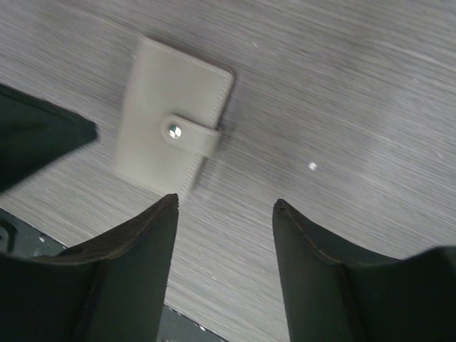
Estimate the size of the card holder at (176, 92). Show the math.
Physical size ≈ 11.2 cm
Edge pixels: (152, 190), (188, 55)
Size in pixels = √((188 - 152)² + (190 - 55)²) = 140 px
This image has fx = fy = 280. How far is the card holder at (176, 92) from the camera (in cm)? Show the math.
Distance = focal length · physical size / size in pixels = 280 · 11.2 / 140 = 22.4 cm
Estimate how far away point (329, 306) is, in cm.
6.7
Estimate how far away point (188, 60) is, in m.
0.206
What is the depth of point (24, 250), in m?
0.312
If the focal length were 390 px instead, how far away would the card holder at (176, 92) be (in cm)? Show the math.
Distance = focal length · physical size / size in pixels = 390 · 11.2 / 140 = 31.2 cm
